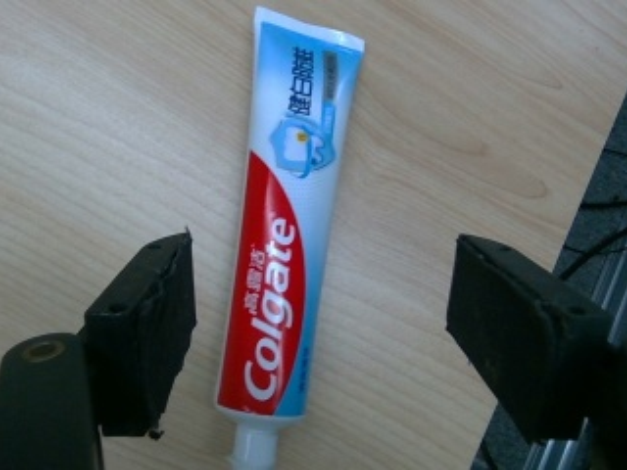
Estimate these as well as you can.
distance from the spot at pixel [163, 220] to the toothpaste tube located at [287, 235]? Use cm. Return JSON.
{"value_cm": 6}
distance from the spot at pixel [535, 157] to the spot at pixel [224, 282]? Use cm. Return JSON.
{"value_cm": 18}
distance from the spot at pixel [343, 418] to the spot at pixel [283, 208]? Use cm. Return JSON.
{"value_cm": 10}
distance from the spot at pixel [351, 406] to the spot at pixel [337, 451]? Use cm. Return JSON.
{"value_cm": 2}
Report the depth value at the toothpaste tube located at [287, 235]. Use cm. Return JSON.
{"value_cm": 17}
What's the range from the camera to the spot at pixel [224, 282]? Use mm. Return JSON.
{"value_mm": 196}
